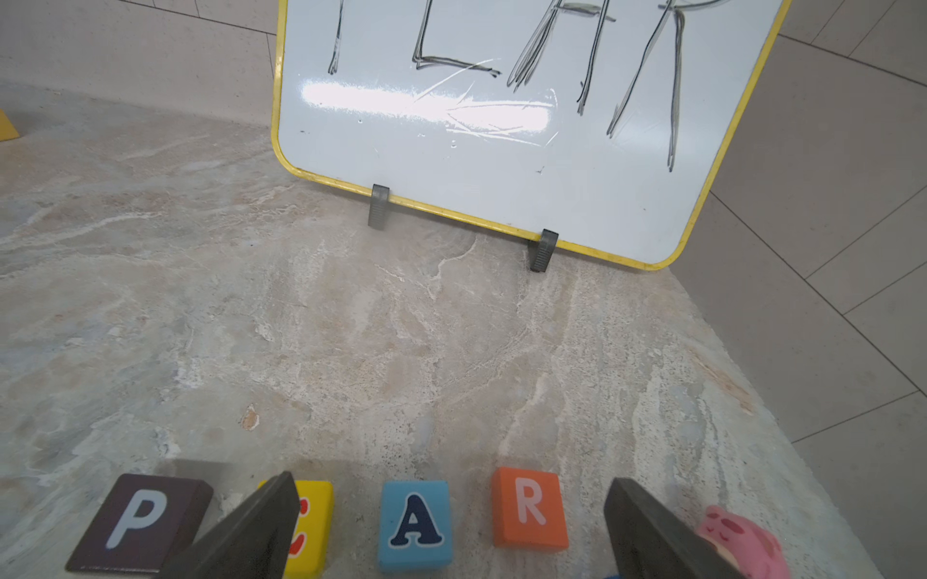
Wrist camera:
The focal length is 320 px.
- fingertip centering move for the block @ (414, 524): left by 15 millimetres, down by 48 millimetres
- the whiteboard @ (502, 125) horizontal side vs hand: right
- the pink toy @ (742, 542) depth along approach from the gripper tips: 23 millimetres
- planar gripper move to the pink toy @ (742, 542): right by 128 millimetres, down by 61 millimetres
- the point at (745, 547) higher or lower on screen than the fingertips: lower
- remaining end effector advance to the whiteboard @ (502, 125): 225 millimetres
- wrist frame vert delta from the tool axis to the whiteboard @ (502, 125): up by 93 millimetres
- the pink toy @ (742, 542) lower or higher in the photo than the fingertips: lower
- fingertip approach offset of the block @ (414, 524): 21 millimetres
